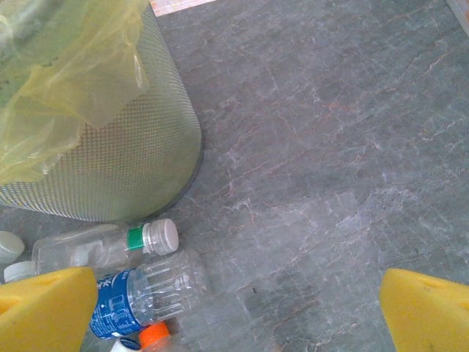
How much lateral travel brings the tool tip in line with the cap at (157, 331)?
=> Best guess: 8.6 centimetres left.
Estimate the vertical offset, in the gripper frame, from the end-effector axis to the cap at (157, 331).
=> The up/down move of the end effector in its own frame that lines it up with the cap at (157, 331) is 21.2 centimetres down.
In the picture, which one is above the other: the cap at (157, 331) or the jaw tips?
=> In the picture, the jaw tips are above the cap at (157, 331).
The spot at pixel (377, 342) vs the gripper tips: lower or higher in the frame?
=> In the frame, the spot at pixel (377, 342) appears lower than the gripper tips.
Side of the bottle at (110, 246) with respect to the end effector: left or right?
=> Left!
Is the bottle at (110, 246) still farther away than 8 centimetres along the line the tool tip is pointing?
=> Yep
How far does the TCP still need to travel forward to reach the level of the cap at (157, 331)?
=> 13.1 centimetres from the fingertips.
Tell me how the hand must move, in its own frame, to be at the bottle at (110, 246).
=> Move the gripper 14.7 centimetres left, 14.6 centimetres down and 19.0 centimetres forward.
